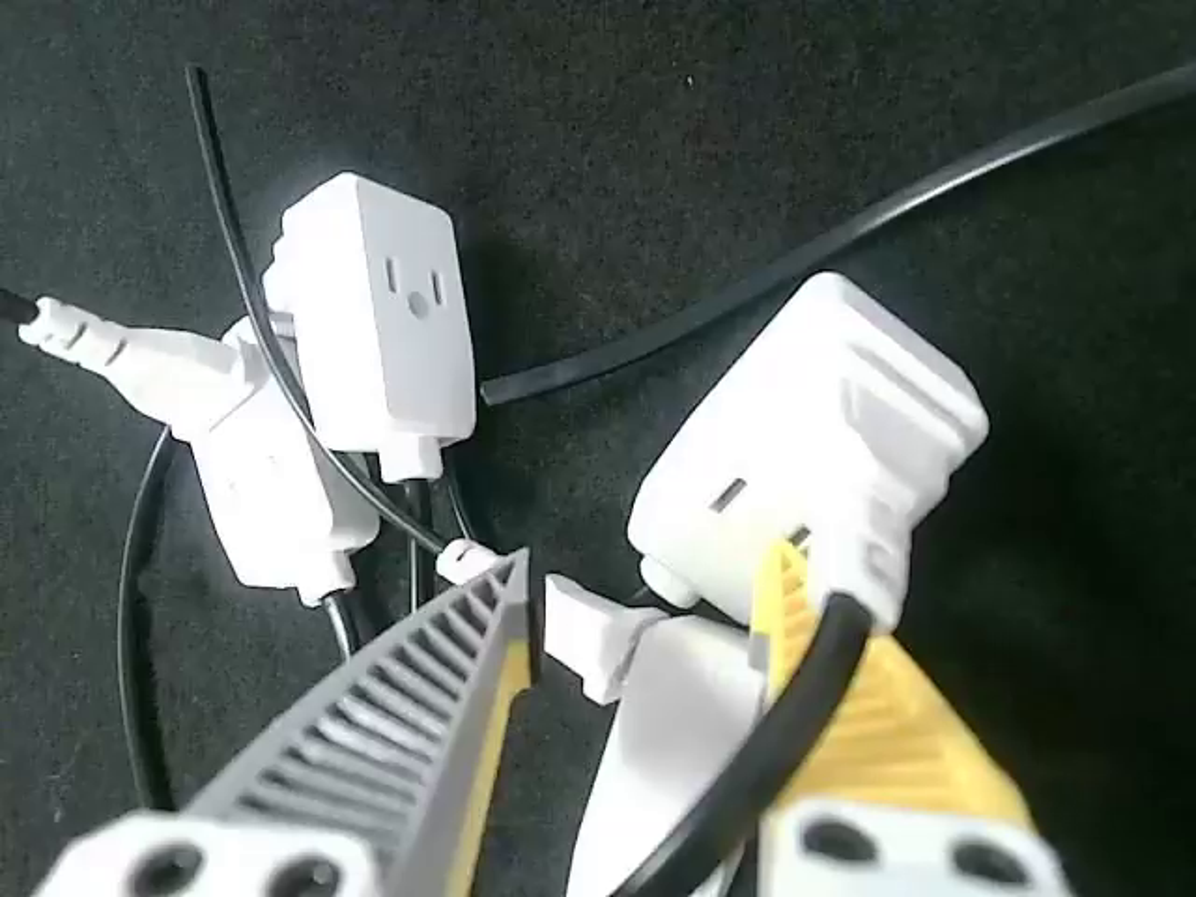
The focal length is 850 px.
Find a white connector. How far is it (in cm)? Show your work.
Pixel: (363, 271)
Edge pixels: (345, 174), (394, 481)
Size in the image = sqrt((394 - 345)^2 + (481 - 174)^2) = 311 px
Real size: about 5.6 cm
Depth = focal length * real size / size in the image = 850 * 5.6 / 311 = 15.3 cm
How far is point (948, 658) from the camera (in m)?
0.133
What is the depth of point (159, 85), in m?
0.248
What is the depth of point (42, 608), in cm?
23.0
